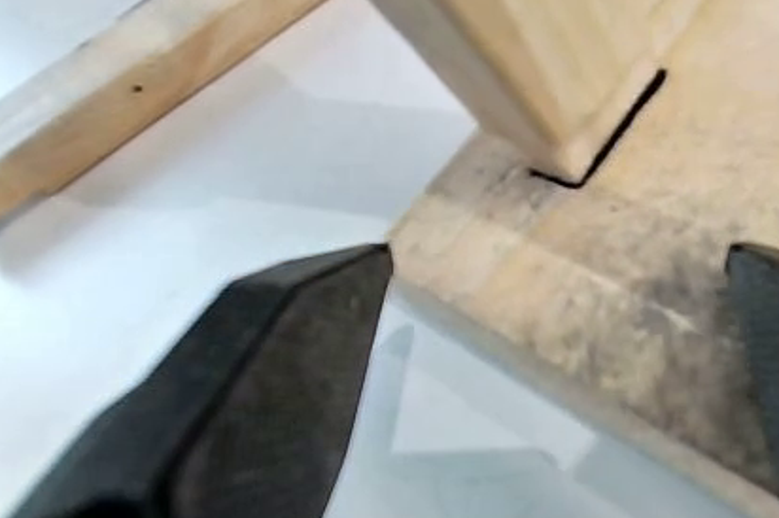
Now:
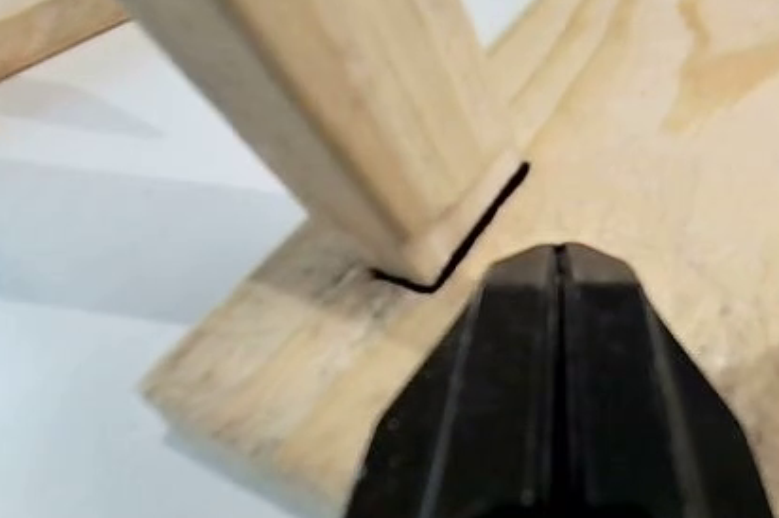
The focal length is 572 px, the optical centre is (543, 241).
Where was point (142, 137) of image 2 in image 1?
hidden
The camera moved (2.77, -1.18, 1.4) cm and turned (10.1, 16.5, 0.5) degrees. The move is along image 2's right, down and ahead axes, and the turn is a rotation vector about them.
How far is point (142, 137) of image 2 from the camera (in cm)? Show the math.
Same point in image 1: hidden, so can't triangulate
Estimated depth ≈ 17.4 cm
